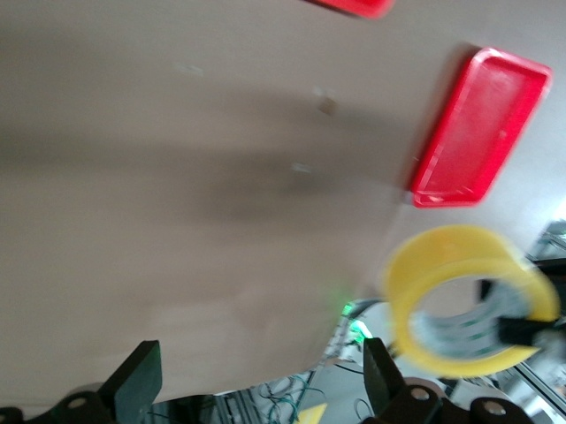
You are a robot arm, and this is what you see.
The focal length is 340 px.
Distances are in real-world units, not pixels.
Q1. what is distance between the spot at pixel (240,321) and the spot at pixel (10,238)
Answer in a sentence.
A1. The distance from the spot at pixel (240,321) to the spot at pixel (10,238) is 17.8 inches.

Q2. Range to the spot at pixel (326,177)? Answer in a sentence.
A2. The distance from the camera to the spot at pixel (326,177) is 25.5 inches.

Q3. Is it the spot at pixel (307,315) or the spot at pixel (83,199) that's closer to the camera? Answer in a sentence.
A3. Measured from the camera, the closer of the spot at pixel (307,315) and the spot at pixel (83,199) is the spot at pixel (83,199).

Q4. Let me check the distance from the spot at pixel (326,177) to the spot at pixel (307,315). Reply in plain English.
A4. Straight-line distance, the spot at pixel (326,177) to the spot at pixel (307,315): 15.2 inches.

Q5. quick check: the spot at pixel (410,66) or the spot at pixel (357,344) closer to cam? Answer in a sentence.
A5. Of the spot at pixel (410,66) and the spot at pixel (357,344), the one in front from the camera's view is the spot at pixel (410,66).

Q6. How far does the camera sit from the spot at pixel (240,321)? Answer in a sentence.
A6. The spot at pixel (240,321) has a depth from the camera of 29.9 inches.

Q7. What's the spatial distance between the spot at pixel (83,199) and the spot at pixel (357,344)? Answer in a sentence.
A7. distance from the spot at pixel (83,199) to the spot at pixel (357,344) is roughly 32.7 inches

